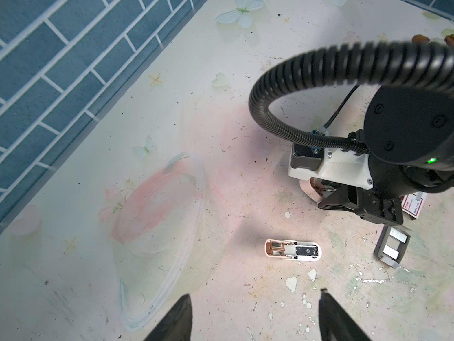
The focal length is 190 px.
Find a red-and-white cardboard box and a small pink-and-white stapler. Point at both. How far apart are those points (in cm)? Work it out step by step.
Red-and-white cardboard box: at (413, 205), depth ≈ 31.5 cm
Small pink-and-white stapler: at (293, 251), depth ≈ 29.8 cm
Offset in the image plane ≈ 20.9 cm
Depth offset = 31.5 − 29.8 = 1.7 cm
Total distance = √(offset in the image plane² + depth offset²) = √(20.9² + 1.7²) = 21.0 cm
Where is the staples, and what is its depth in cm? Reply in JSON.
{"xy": [392, 247], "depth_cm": 30.9}
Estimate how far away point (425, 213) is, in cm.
32.5
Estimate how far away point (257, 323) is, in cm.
29.2
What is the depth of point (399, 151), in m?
0.12
